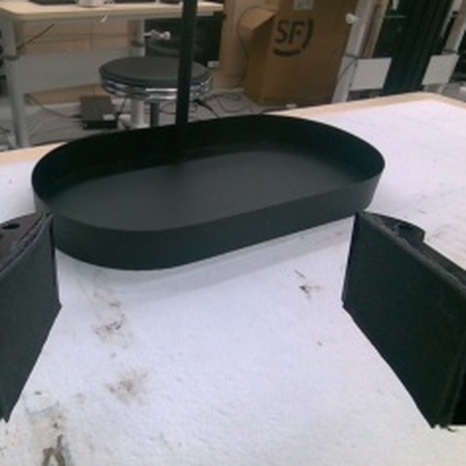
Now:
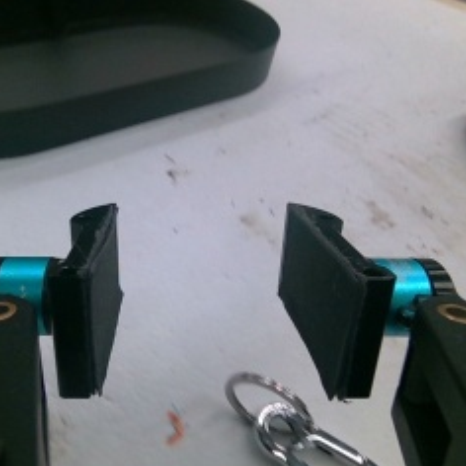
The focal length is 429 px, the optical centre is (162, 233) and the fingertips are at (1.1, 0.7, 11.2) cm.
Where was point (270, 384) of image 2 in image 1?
out of view
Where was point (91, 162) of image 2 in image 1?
[230, 275]
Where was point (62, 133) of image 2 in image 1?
[203, 248]
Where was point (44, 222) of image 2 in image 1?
[199, 329]
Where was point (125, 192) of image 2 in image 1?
[266, 304]
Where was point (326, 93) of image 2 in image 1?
[433, 214]
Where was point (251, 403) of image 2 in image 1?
out of view
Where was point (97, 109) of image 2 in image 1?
[234, 228]
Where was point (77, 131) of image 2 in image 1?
[216, 246]
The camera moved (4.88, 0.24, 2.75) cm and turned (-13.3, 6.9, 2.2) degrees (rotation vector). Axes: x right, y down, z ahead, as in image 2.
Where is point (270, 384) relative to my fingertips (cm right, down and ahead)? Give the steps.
Same point in image 1: out of view, so can't triangulate
Depth by eye ≈ 15.9 cm
Right of the camera = (x - centre x) · depth / focal length = (270 - 162) · 15.9 / 429 = 4.0 cm
Down from the camera = (y - centre y) · depth / focal length = (384 - 233) · 15.9 / 429 = 5.6 cm
Offset = (right, down, depth) - fingertips = (4.0, 5.6, 15.9) - (1.1, 0.7, 11.2) = (2.9, 4.9, 4.7) cm
Between the fingers? no
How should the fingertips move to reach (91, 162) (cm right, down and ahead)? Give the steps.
Same point in image 1: (230, 275)
Lens distortion: small
Corrected for the turn = (230, 275) rotated by (13.3, -6.9, -2.2) degrees = (177, 173)
Parallax in x = 177 - 91 = 86 px
Pixels from centre = 177 - 162 = 15 px
Depth = (focal length · move right - pixels from centre · move ahead) / parallax = (429 · 4.88 - 15 · 2.75) / 86 = (2093.52 - 41.25) / 86 = 2052.27 / 86 = 23.9 cm
Right of the camera = (x - centre x) · depth / focal length = (91 - 162) · 23.9 / 429 = -4.0 cm
Down from the camera = (y - centre y) · depth / focal length = (162 - 233) · 23.9 / 429 = -4.0 cm
Offset = (right, down, depth) - fingertips = (-4.0, -4.0, 23.9) - (1.1, 0.7, 11.2) = (-5.1, -4.7, 12.7) cm
Between the fingers? no
